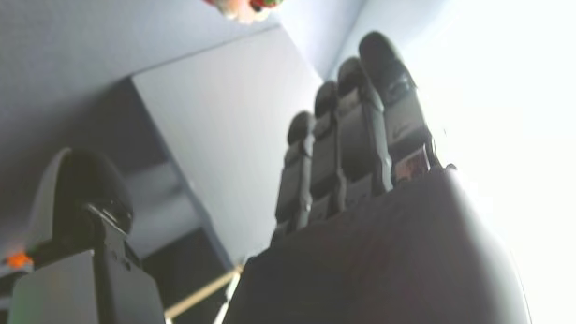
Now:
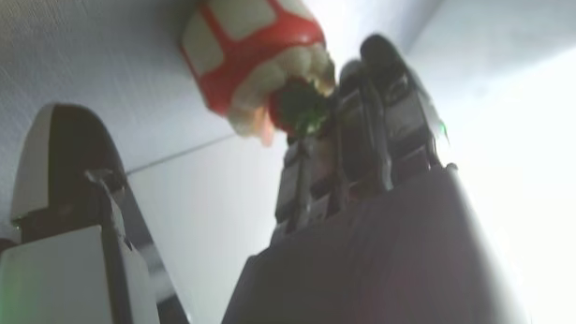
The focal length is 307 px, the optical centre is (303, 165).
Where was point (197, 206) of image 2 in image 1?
[192, 101]
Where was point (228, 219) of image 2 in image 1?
[220, 112]
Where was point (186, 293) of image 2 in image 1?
[188, 166]
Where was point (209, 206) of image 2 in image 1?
[203, 101]
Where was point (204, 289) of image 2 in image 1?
[203, 164]
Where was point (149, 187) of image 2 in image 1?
[150, 86]
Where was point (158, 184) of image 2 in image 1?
[158, 83]
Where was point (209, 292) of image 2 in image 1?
[207, 166]
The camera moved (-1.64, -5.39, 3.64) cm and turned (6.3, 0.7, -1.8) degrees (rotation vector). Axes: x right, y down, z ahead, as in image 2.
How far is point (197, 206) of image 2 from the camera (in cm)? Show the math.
Match in image 1: (192, 101)
Lens distortion: small
Without the rotation = (192, 101) rotated by (-6.3, -0.7, 1.8) degrees = (191, 132)
Parallax in y = 132 - 206 = -74 px
Pixels from centre = 132 - 165 = -33 px
Depth = (focal length × move down - pixels from centre × move ahead) / parallax = (307 × (-5.39) - (-33) × 3.64) / (-74) = (-1654.73 - (-120.12)) / (-74) = -1534.61 / (-74) = 20.7 cm
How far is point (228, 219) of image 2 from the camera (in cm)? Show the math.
Match in image 1: (220, 112)
Lens distortion: small
Without the rotation = (220, 112) rotated by (-6.3, -0.7, 1.8) degrees = (218, 144)
Parallax in y = 144 - 219 = -75 px
Pixels from centre = 144 - 165 = -21 px
Depth = (focal length × move down - pixels from centre × move ahead) / parallax = (307 × (-5.39) - (-21) × 3.64) / (-75) = (-1654.73 - (-76.44)) / (-75) = -1578.29 / (-75) = 21.0 cm
